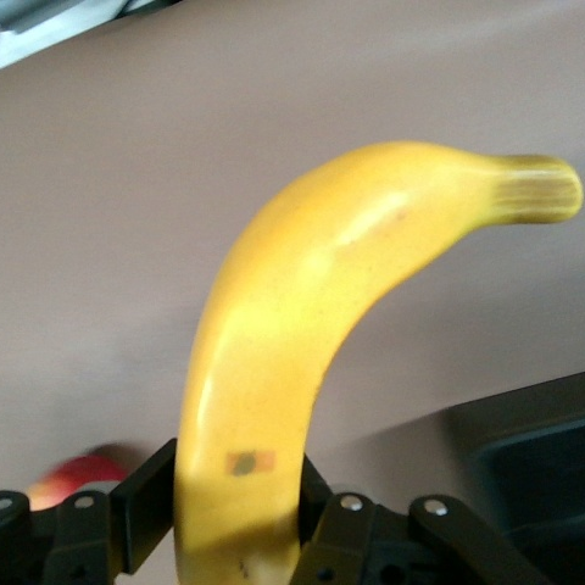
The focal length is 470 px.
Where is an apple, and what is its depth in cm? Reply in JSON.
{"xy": [83, 469], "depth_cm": 32.3}
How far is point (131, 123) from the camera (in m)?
0.360
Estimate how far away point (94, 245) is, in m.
0.364
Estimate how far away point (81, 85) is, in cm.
36.5
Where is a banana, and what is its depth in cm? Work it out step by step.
Location: (365, 219)
Edges: (175, 522), (463, 153)
Span in pixels = √((463 - 175)² + (522 - 153)²) = 468 px
Actual span ≈ 12.2 cm
Distance from the camera = focal length · actual span / span in pixels = 470 · 12.2 / 468 = 12.3 cm
